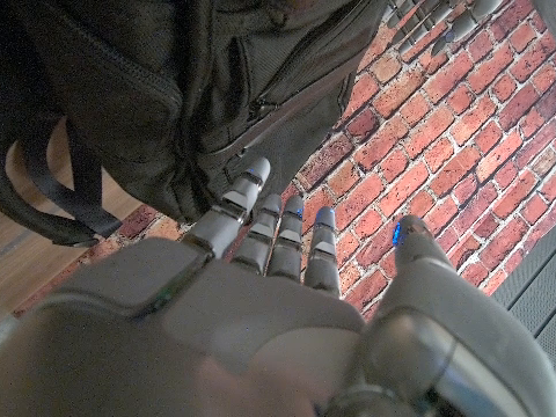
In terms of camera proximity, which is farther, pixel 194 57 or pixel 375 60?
pixel 375 60

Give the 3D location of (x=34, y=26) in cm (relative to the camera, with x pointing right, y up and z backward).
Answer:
(-10.4, 7.3, -12.9)

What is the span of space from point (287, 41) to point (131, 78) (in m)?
0.086

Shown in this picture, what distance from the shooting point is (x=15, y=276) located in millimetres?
499

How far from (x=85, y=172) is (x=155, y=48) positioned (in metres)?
0.243

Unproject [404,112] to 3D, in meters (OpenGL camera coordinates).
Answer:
(0.368, 0.254, -0.709)

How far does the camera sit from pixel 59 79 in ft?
0.498

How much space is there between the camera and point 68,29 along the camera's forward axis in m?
0.124

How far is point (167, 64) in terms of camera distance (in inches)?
5.55

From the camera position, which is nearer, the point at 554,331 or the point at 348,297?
the point at 348,297

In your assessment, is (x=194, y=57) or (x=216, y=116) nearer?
(x=194, y=57)

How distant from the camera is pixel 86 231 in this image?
321 millimetres

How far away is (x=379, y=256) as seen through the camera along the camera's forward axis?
2.343 feet

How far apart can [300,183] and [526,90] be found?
30.58 inches

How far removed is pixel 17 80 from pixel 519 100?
1.103 metres

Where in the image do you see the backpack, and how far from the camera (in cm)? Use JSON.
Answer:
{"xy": [166, 80], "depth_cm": 14.7}

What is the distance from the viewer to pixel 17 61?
210 millimetres

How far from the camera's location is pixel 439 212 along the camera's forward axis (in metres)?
0.713
